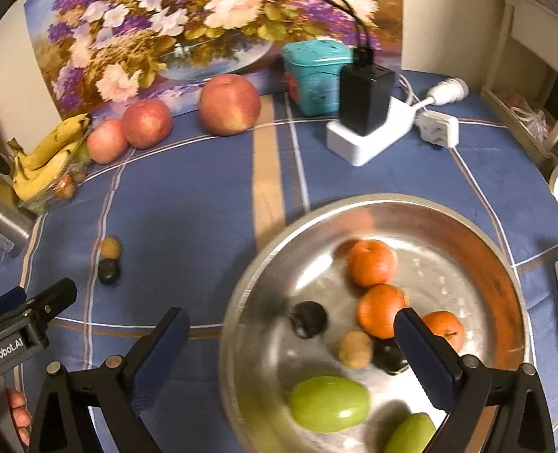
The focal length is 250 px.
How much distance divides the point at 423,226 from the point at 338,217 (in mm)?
73

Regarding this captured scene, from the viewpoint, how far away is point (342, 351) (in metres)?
0.139

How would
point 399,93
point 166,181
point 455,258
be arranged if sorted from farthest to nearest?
point 399,93 > point 166,181 > point 455,258

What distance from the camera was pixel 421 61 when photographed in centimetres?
33.1

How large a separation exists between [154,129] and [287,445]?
14.31 inches

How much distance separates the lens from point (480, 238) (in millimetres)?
146

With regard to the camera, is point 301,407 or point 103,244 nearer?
point 301,407

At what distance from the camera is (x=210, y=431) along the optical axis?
0.425ft

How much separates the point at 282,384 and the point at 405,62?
1.719ft

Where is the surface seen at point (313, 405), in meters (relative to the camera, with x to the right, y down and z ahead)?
(0.018, 0.101, 0.111)

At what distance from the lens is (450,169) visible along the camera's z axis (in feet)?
0.724

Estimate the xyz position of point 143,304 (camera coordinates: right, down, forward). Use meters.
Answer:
(-0.124, 0.069, 0.188)

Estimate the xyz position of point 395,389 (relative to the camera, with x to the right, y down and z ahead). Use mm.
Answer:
(83, 117, 132)

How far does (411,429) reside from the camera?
0.314ft

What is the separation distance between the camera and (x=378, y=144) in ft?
0.750

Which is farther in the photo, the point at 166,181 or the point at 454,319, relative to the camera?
the point at 166,181

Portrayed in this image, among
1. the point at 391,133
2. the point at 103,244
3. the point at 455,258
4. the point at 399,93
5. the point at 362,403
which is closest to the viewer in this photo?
the point at 362,403

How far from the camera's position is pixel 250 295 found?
0.505ft

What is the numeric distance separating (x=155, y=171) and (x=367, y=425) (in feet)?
1.094

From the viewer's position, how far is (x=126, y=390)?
52 millimetres

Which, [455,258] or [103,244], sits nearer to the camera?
[455,258]

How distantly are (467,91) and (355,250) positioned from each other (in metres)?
0.377

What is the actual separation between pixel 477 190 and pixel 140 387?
316mm
